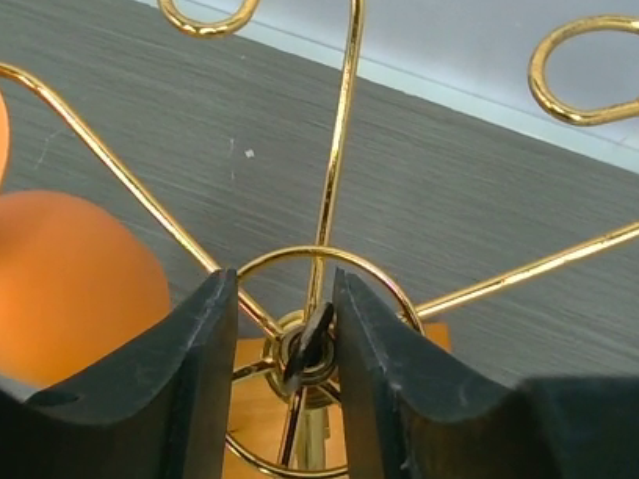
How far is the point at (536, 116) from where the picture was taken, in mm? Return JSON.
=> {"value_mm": 535}
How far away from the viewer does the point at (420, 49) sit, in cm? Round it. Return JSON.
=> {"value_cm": 53}
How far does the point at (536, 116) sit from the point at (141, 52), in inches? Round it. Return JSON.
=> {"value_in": 14}
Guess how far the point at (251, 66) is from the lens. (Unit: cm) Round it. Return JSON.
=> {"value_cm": 54}
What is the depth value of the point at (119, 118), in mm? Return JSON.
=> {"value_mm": 523}
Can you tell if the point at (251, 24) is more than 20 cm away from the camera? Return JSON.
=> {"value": true}
